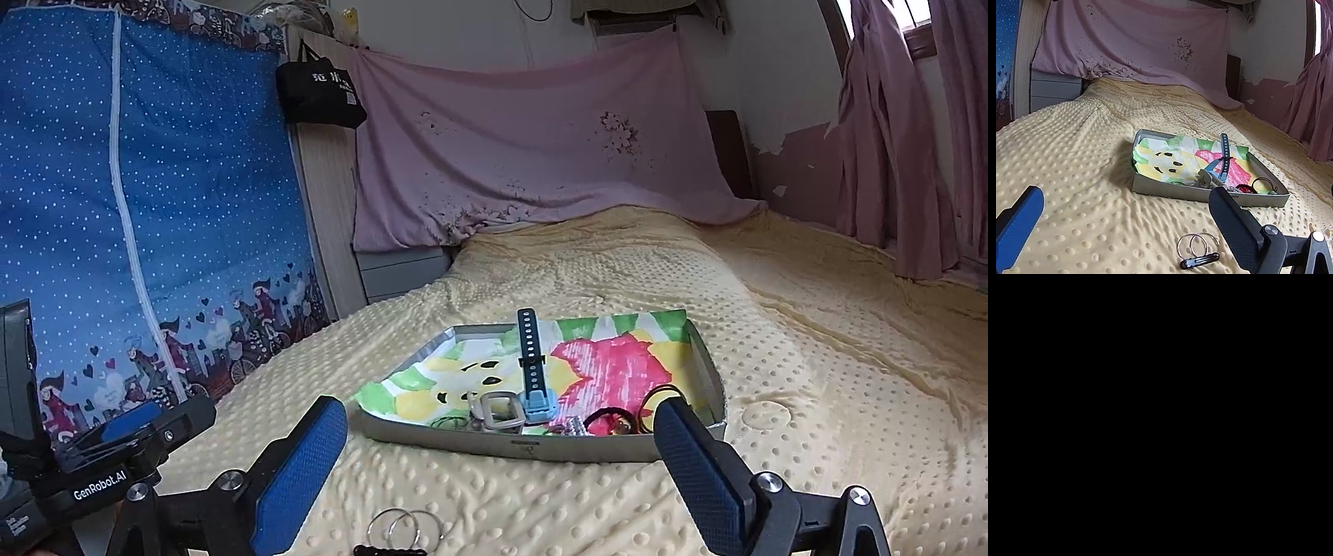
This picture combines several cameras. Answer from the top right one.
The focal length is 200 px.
| est. distance the surface at (1252, 89) to the black hair clip near (1199, 261) | 182.9 cm |
| the pale yellow dotted blanket near (1072, 152) / the surface at (1067, 251) distance | 23.0 cm |
| dist the pink cloth near (1129, 42) to the surface at (1021, 178) | 156.2 cm |
| depth reading for the pink cloth near (1129, 42) | 153.7 cm |
| 3D distance between the surface at (1040, 240) and the surface at (1123, 84) | 125.2 cm |
